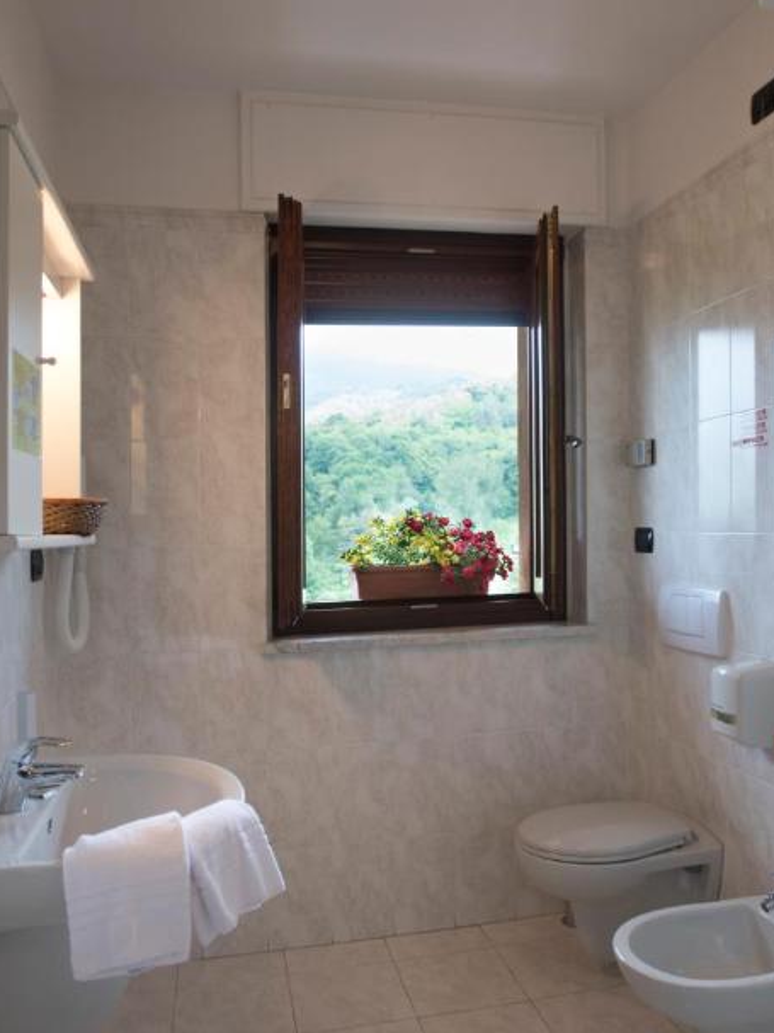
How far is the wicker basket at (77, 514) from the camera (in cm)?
167.3
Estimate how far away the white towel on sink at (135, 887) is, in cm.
116.8
